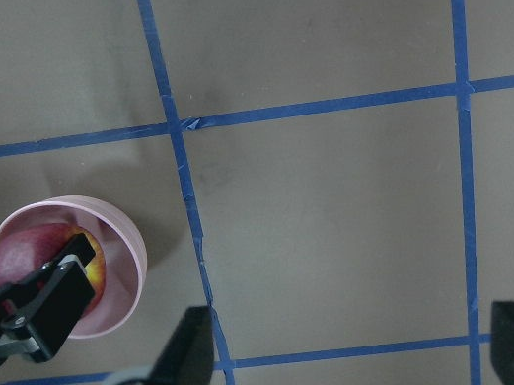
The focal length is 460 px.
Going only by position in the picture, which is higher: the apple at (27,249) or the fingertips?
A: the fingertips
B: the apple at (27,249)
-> B: the apple at (27,249)
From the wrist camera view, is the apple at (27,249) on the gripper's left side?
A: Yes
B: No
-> A: Yes
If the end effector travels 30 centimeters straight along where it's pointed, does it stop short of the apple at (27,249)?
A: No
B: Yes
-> A: No
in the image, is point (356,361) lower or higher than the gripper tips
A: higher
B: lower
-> B: lower
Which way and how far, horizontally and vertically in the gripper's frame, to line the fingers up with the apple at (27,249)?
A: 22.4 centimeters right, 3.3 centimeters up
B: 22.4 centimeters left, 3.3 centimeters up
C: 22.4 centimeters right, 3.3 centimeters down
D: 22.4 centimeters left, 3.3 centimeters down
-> D: 22.4 centimeters left, 3.3 centimeters down
